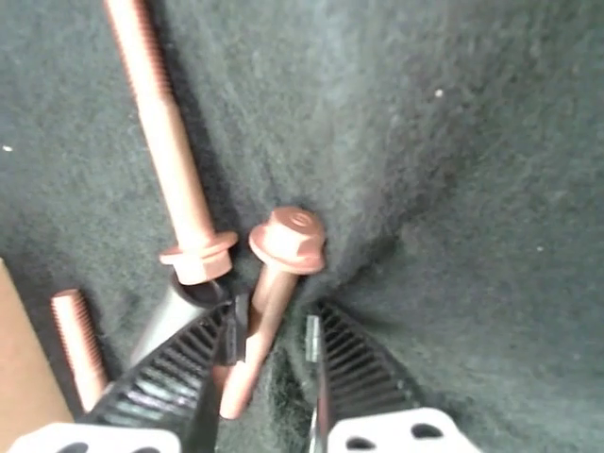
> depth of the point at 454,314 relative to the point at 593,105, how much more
about 27 millimetres
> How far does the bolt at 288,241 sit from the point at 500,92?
about 61 millimetres
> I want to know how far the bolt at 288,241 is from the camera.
about 115 millimetres
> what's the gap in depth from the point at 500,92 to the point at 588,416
about 22 millimetres
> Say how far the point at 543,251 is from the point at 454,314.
about 27 millimetres
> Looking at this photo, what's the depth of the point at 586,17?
about 77 millimetres
